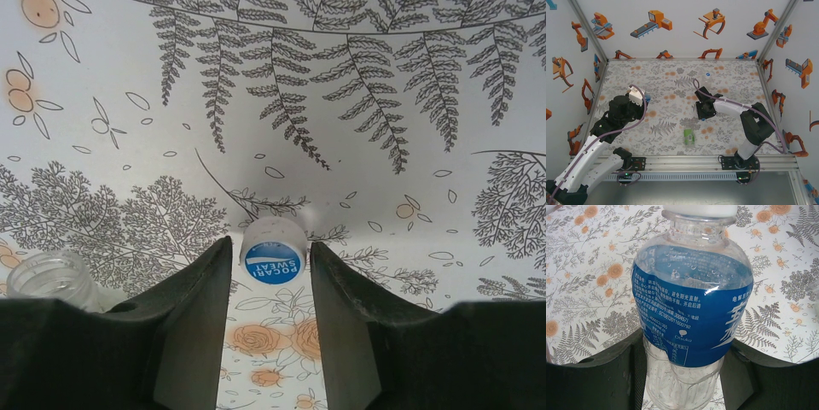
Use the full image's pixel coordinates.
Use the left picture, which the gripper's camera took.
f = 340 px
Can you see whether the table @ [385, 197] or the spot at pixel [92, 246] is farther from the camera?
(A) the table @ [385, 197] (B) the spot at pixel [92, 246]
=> B
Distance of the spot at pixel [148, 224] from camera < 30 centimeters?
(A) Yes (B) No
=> A
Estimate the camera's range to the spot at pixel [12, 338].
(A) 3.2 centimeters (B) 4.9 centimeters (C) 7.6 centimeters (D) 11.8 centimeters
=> A
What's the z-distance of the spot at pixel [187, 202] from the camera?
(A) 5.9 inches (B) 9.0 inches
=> A
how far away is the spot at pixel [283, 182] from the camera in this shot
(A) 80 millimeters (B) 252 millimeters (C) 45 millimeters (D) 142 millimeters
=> D
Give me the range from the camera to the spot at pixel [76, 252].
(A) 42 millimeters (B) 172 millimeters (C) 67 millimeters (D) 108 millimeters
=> B
